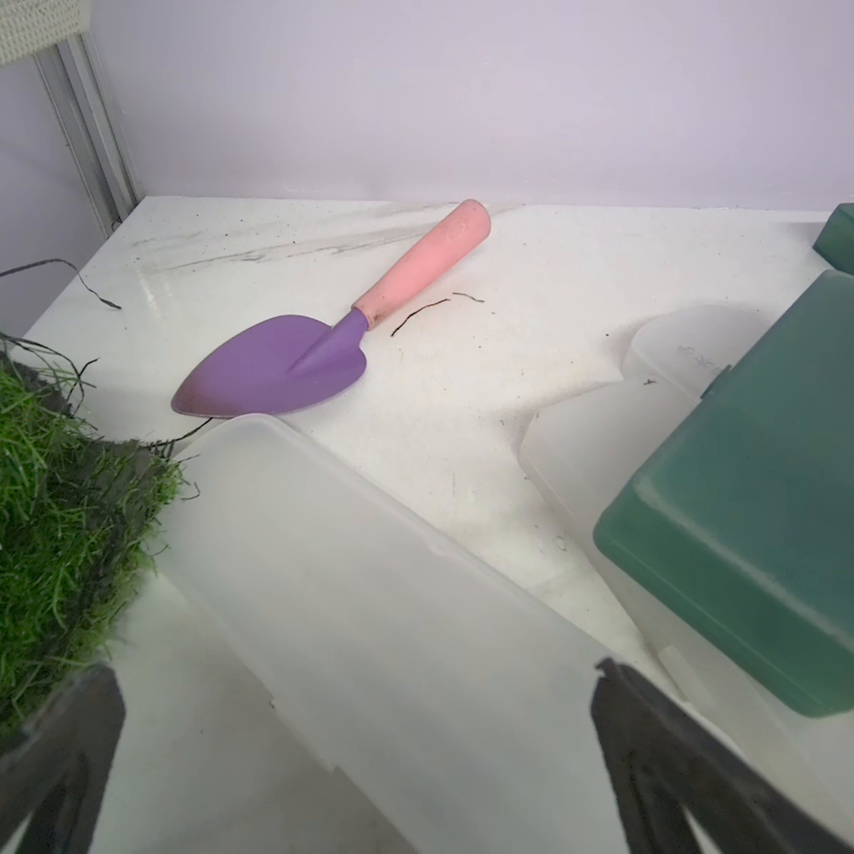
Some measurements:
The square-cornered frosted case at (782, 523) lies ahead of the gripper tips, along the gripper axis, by 48 millimeters.
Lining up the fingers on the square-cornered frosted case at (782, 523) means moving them 119 millimeters to the right and 1 millimeter up.
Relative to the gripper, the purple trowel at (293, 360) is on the left.
